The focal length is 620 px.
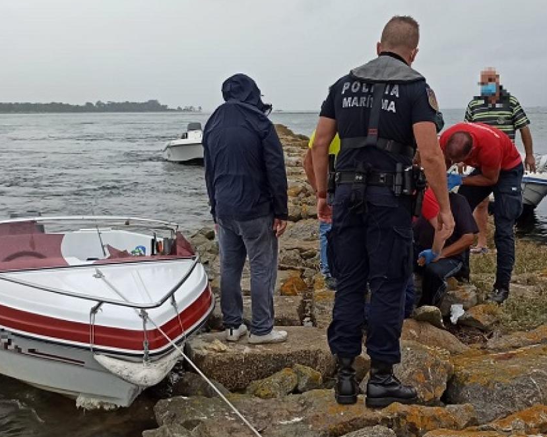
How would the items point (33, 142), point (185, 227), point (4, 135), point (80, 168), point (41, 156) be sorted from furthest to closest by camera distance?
1. point (4, 135)
2. point (33, 142)
3. point (41, 156)
4. point (80, 168)
5. point (185, 227)

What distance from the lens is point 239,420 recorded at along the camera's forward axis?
393cm

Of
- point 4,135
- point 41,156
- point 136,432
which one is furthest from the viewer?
point 4,135

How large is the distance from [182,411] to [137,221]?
9.58ft

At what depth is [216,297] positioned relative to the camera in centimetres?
681

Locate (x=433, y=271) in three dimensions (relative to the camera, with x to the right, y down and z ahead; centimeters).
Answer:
(147, 48, 567)

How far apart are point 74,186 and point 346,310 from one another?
19943mm

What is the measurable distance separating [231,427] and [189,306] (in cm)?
133

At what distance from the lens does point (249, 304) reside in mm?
6091

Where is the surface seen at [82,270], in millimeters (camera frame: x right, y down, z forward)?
(-1612, 439, 5247)

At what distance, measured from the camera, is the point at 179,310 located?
4.76 m

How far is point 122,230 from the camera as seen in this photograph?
22.8 feet

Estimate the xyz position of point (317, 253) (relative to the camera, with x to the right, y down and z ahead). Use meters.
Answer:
(0.58, 0.47, 8.26)

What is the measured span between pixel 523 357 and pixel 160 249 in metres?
3.35

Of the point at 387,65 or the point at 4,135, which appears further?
the point at 4,135

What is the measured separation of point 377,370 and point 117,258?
9.19ft

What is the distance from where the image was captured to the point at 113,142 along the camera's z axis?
50083 millimetres

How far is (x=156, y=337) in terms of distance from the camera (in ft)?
14.3

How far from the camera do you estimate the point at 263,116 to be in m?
4.61

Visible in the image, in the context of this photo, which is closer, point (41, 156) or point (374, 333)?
point (374, 333)

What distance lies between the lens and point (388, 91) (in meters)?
3.39

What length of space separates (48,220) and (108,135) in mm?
58982

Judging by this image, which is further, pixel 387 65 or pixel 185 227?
pixel 185 227
